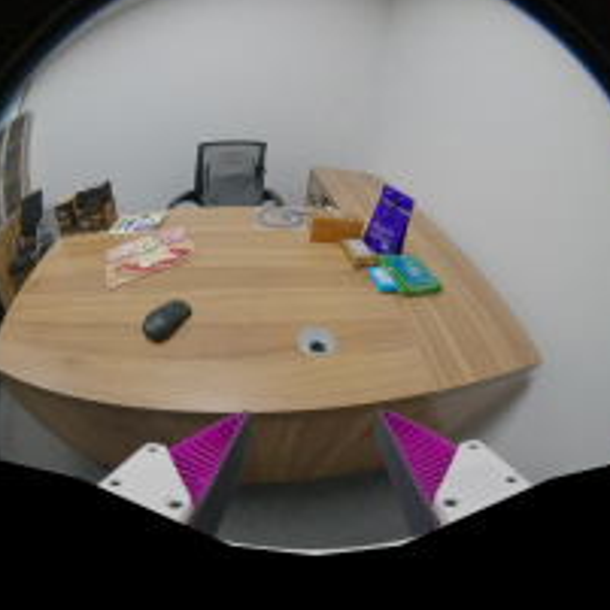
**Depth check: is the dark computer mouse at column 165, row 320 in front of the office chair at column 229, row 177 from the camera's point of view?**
Yep

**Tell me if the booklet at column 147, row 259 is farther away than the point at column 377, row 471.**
Nope

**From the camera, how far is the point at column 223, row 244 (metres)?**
Approximately 0.69 m.

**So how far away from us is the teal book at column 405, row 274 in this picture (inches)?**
That's 25 in.

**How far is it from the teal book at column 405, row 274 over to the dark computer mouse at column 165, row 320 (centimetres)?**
Close to 56 cm.

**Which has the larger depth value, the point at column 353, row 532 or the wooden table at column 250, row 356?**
The farther one is the point at column 353, row 532.

